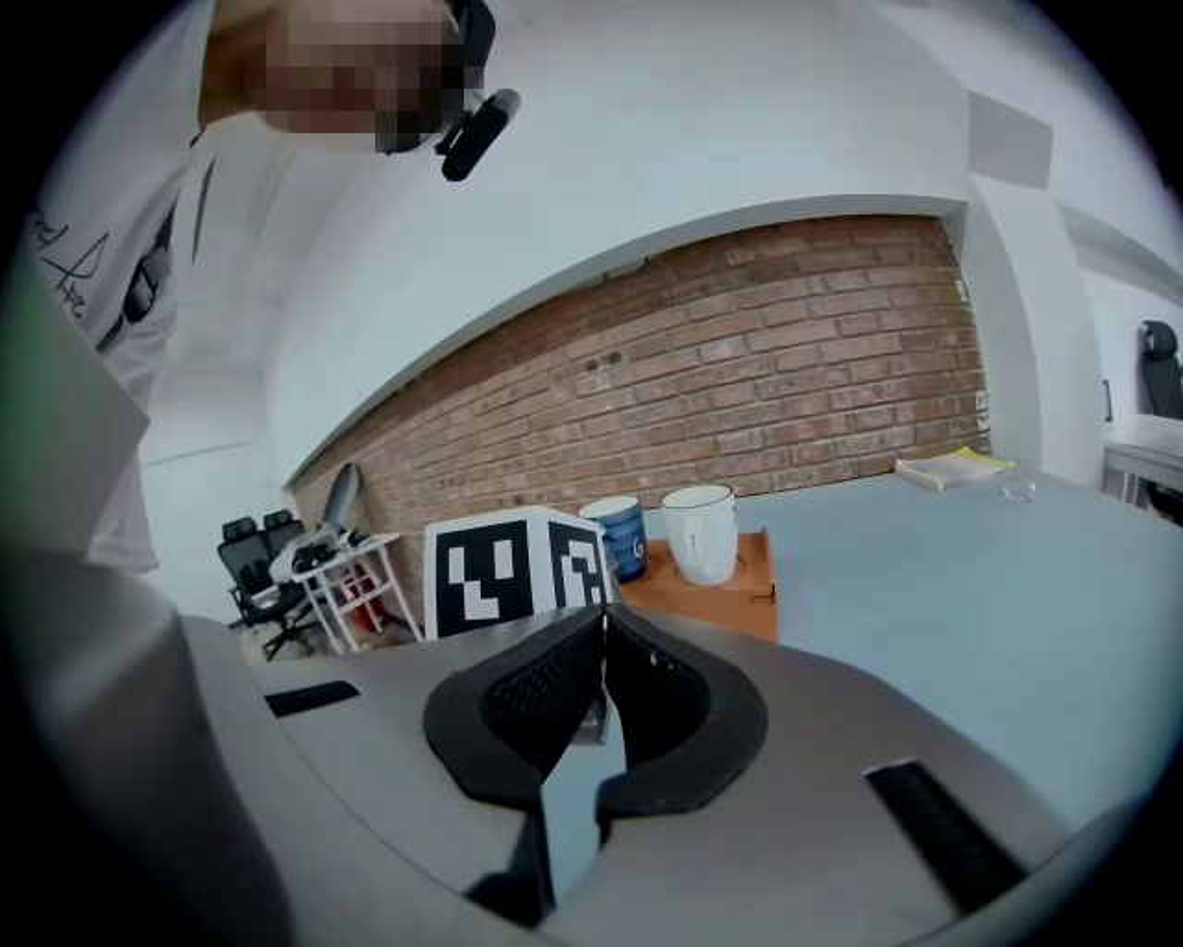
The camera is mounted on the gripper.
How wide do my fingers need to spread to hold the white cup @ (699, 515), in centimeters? 6.8 centimeters
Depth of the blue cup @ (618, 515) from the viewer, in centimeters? 30.4 centimeters
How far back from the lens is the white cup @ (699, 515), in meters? 0.251 meters
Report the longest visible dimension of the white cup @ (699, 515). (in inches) 4.3 inches
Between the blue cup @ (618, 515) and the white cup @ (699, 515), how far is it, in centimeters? 9.0 centimeters
